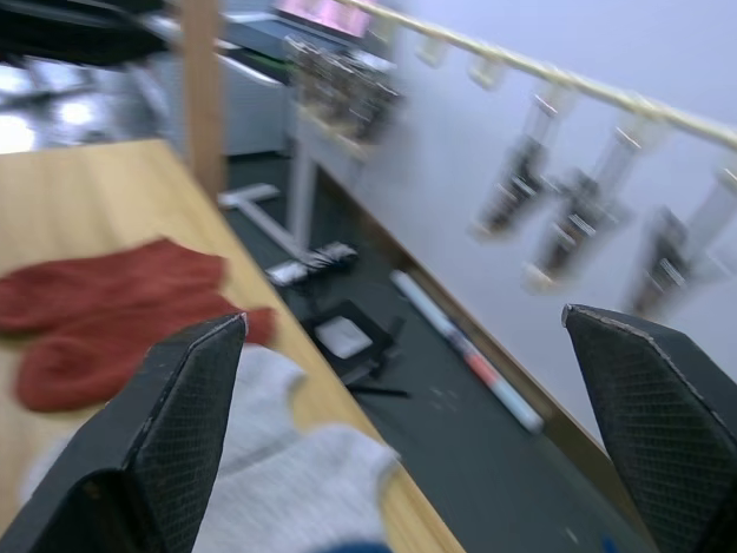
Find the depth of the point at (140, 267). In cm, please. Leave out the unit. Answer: 40.4
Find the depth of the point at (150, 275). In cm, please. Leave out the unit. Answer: 39.8
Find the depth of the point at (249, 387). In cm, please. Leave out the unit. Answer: 33.0
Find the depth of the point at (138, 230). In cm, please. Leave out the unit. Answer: 45.1
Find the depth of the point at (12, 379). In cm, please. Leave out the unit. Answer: 30.7
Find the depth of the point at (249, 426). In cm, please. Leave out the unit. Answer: 30.7
